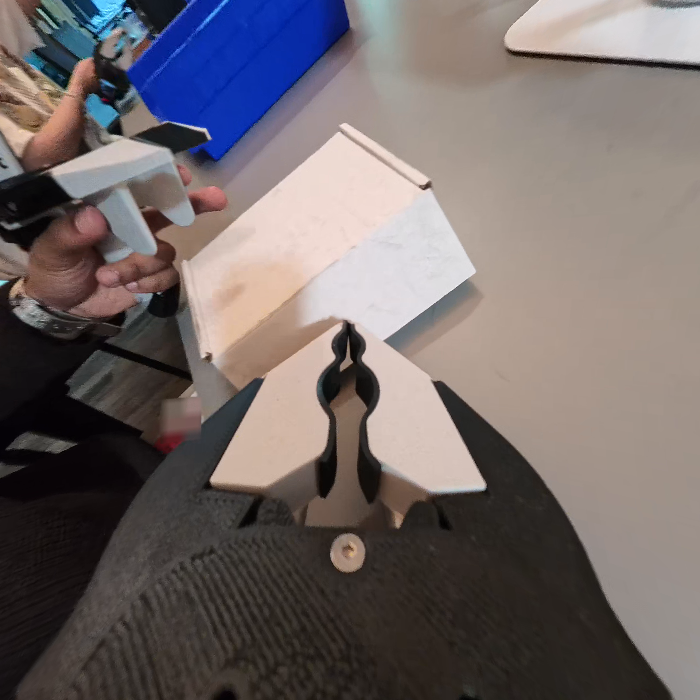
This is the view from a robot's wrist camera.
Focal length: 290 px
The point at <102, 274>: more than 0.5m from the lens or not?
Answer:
no
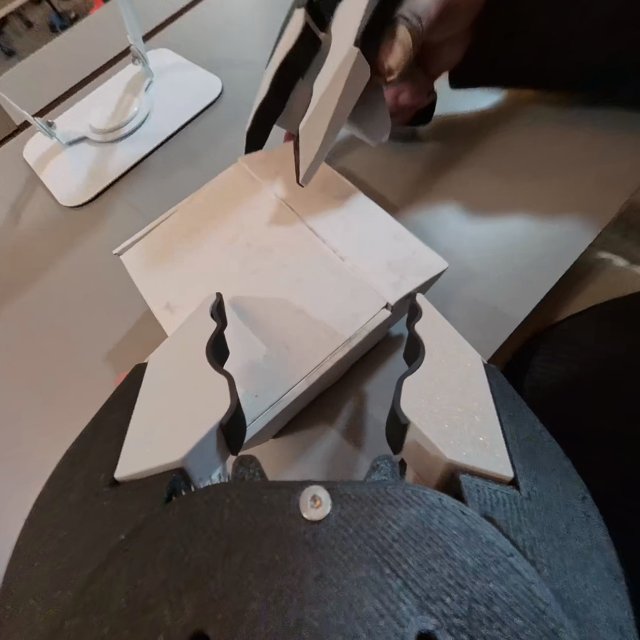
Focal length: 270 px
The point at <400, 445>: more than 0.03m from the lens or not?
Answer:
yes
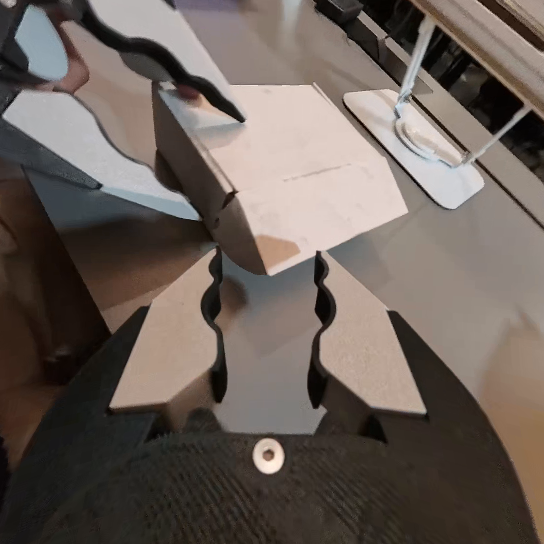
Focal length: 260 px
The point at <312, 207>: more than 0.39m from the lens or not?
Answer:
no
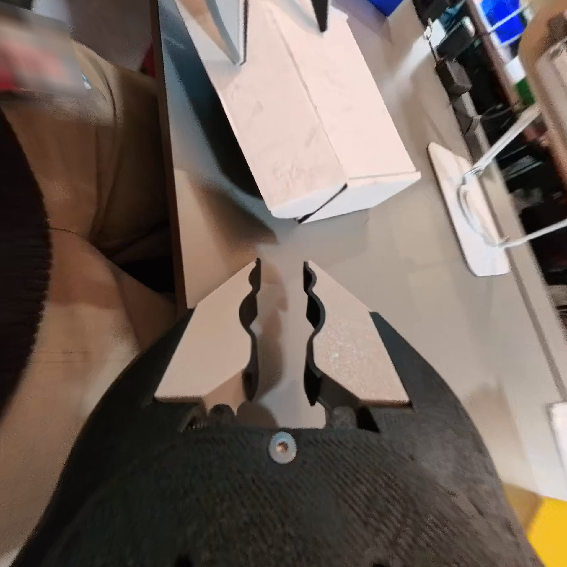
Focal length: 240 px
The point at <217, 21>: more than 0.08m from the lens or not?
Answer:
yes
